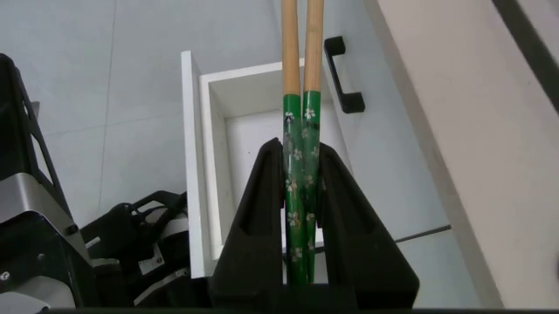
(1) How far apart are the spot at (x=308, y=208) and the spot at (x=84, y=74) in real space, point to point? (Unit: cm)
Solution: 137.2 cm
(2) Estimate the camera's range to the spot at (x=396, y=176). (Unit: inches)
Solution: 9.5 in
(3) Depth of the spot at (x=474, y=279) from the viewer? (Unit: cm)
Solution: 13.3 cm
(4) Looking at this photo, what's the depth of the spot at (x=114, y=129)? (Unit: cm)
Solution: 104.7 cm
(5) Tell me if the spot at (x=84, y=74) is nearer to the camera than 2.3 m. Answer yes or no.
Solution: yes
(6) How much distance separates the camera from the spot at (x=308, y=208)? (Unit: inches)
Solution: 4.0 in
